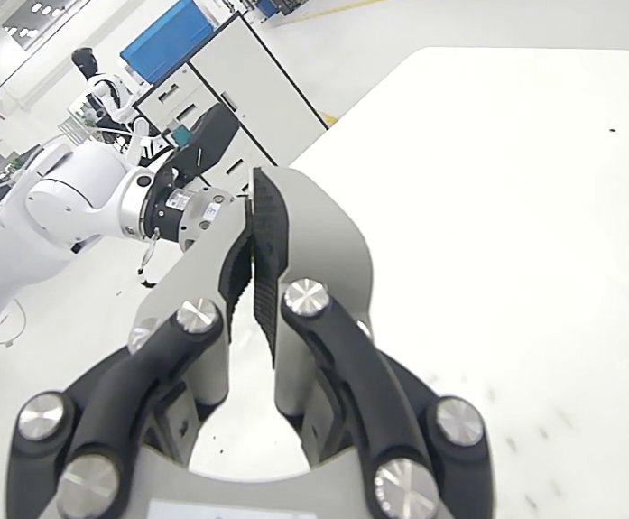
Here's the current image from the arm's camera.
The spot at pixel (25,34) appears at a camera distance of 195.9 inches.
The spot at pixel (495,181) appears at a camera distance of 15.5 inches.
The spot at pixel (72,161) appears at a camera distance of 16.5 inches.
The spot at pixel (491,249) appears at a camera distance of 13.9 inches.
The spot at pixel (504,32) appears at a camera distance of 84.1 inches.
